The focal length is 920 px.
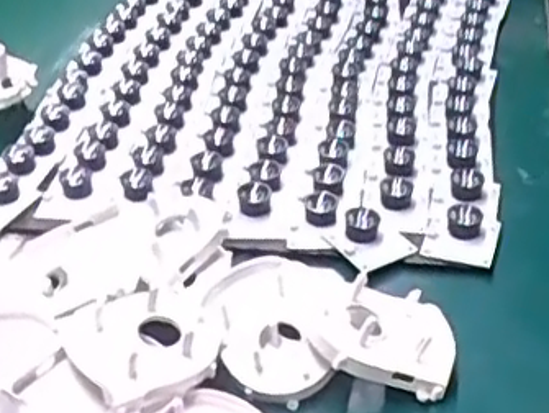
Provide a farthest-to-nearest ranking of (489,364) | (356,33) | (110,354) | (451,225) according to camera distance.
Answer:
1. (356,33)
2. (451,225)
3. (489,364)
4. (110,354)

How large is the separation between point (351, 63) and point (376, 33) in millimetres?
69

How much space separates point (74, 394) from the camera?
0.444 metres

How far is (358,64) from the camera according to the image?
29.37 inches

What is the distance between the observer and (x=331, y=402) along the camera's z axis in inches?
19.25

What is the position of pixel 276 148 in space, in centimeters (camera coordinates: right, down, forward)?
(0.1, -4.1, 64.8)

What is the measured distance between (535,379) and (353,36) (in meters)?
0.382

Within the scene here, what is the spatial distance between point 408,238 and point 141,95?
26.1cm

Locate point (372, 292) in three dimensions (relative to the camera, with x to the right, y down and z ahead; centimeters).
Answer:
(5.5, 4.8, 51.6)

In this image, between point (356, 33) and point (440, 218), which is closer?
point (440, 218)

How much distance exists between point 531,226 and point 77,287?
11.63 inches

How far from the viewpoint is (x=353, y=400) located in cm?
49.5

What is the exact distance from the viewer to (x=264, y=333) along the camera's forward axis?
499 mm

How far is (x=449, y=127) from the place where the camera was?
670 millimetres

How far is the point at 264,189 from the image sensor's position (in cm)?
60.8

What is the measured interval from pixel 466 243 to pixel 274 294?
5.36 inches

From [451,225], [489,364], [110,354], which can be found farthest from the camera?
[451,225]

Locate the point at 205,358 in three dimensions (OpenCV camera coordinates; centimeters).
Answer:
(-3.6, 7.9, 47.8)

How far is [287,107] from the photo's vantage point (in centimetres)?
69.2

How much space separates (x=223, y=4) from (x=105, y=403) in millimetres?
467

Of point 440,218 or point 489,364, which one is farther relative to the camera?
point 440,218

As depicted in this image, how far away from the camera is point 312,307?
51.0 centimetres

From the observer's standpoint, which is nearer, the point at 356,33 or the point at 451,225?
the point at 451,225
